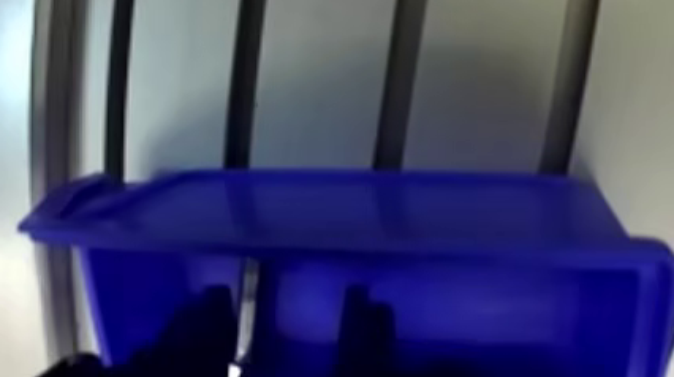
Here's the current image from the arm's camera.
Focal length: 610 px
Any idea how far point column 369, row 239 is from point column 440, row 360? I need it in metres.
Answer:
0.090 m
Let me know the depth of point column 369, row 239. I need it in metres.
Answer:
0.120 m
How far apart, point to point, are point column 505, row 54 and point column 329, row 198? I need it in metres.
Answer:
0.067 m
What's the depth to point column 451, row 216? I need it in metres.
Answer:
0.134 m
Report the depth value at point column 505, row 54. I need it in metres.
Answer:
0.169 m
